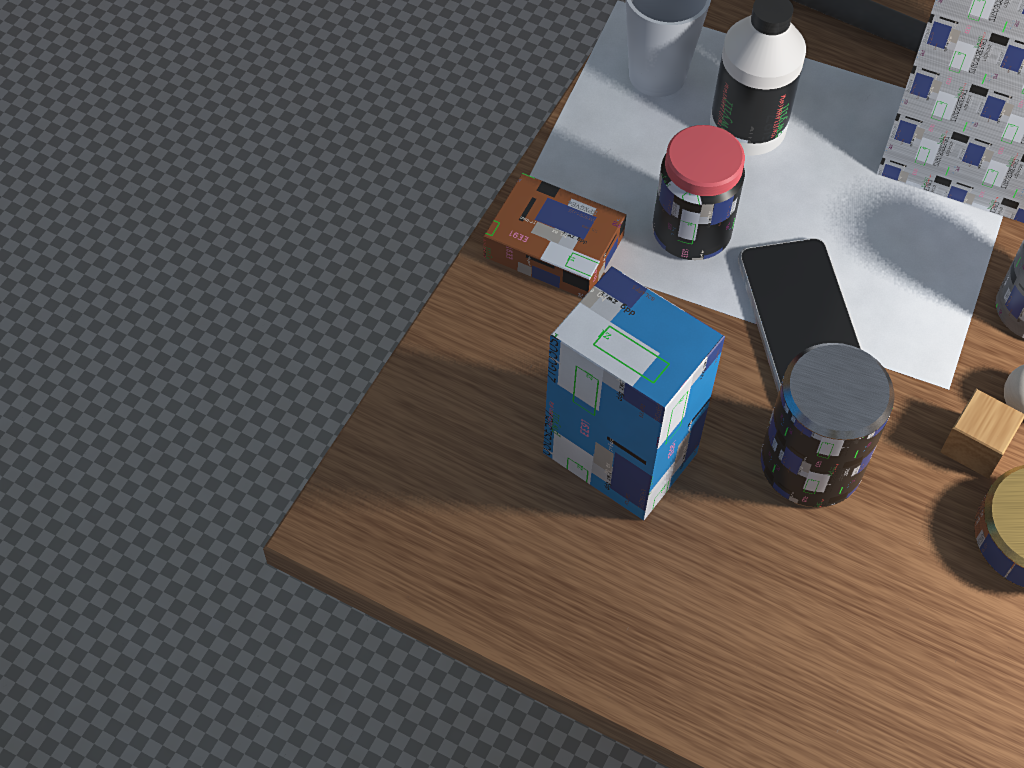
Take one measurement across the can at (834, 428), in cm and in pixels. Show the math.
True size: about 7.2 cm
Edge pixels: (775, 405), (876, 445)
Apparent size = sqrt((876 - 775)^2 + (445 - 405)^2) = 109 px
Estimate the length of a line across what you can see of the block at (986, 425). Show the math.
True size: about 5.1 cm
Edge pixels: (964, 464), (1000, 402)
Apparent size = sqrt((1000 - 964)^2 + (464 - 402)^2) = 72 px
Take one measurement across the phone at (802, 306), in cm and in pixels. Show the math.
True size: about 7.2 cm
Edge pixels: (756, 322), (843, 293)
Apparent size = sqrt((843 - 756)^2 + (322 - 293)^2) = 92 px
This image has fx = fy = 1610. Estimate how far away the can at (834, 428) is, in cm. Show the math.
Distance = focal length * true size / apparent size = 1610 * 7.2 / 109 = 106.3 cm
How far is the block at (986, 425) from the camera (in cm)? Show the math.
Distance = focal length * true size / apparent size = 1610 * 5.1 / 72 = 114.0 cm
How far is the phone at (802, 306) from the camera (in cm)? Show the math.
Distance = focal length * true size / apparent size = 1610 * 7.2 / 92 = 126.0 cm
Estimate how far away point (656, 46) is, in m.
1.270
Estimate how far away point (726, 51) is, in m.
1.233
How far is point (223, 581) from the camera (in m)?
1.842
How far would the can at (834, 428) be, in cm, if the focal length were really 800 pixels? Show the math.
Distance = focal length * true size / apparent size = 800 * 7.2 / 109 = 52.8 cm
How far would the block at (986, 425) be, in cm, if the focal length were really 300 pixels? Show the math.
Distance = focal length * true size / apparent size = 300 * 5.1 / 72 = 21.2 cm
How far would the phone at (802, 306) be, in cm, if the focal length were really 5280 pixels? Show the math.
Distance = focal length * true size / apparent size = 5280 * 7.2 / 92 = 413.2 cm
